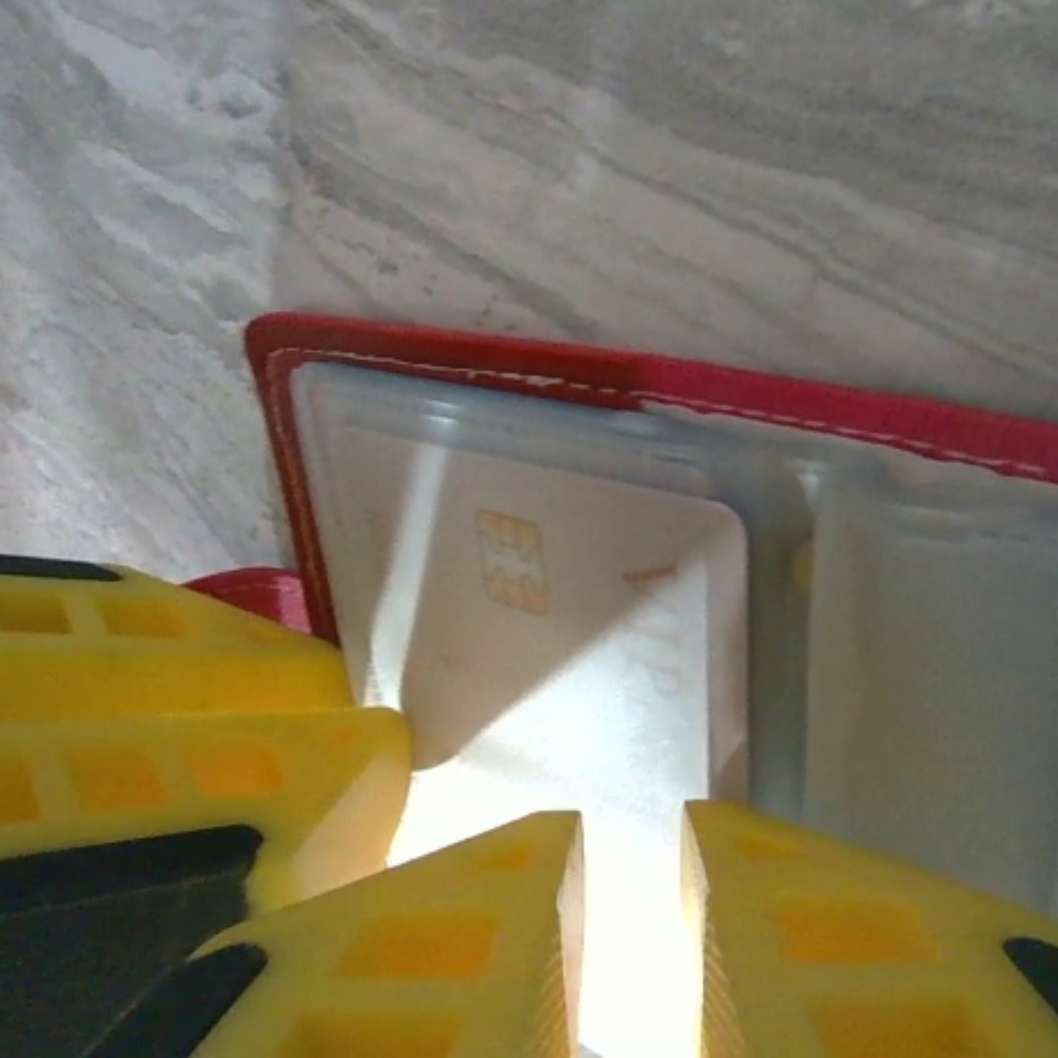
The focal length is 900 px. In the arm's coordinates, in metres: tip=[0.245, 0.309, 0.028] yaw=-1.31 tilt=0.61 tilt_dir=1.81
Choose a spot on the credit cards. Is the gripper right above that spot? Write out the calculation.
Credit cards: at (575, 646)
Going straight down, the gripper lands at: (659, 819)
Error right in the image ≈ -0.010 m
Error up in the image ≈ 0.019 m
Image right, in the arm's axes = (cos(yaw), sin(yaw)) = (cos(-1.31), sin(-1.31)) = (0.258, -0.966)
Image up, in the arm's axes = (-sin(yaw), cos(yaw)) = (0.966, 0.258)
Move = error right × image right + error up × image up = -0.010 × (0.258, -0.966) + 0.019 × (0.966, 0.258) = (0.016, 0.015) m
Goal = tip + move = (0.245, 0.309) + (0.016, 0.015) = (0.261, 0.324) m
Length of the move = √(0.016² + 0.015²) = 0.022 m
Lined up (within 0.02 m)? 0.022 ≥ 0.02, so no
